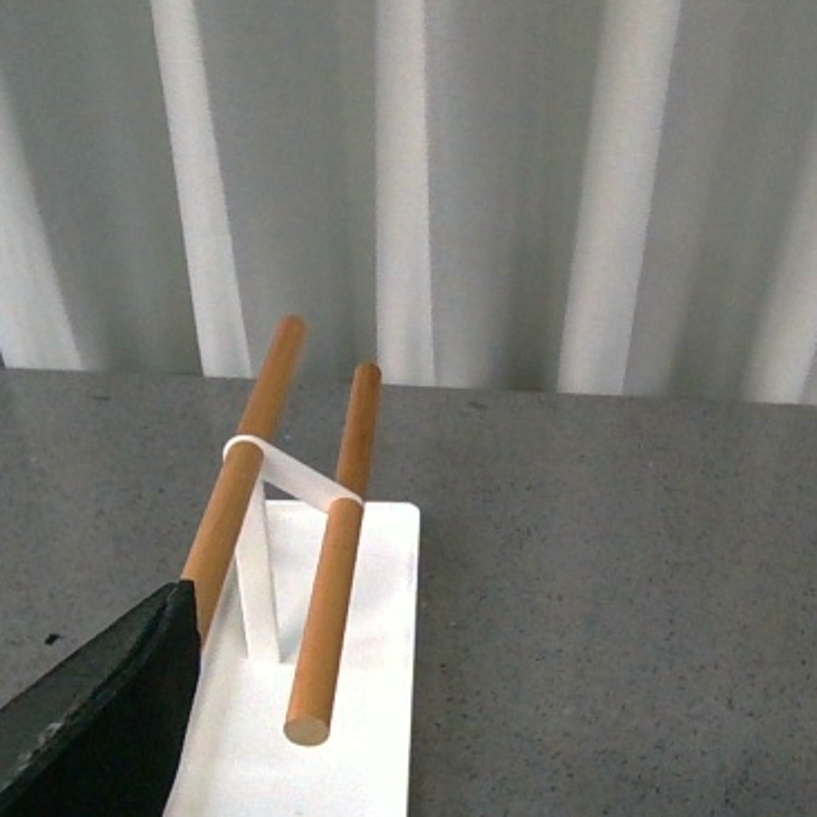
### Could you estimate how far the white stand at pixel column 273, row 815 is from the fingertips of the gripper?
Around 32.5cm

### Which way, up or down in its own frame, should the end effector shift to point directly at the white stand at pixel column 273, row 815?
Down

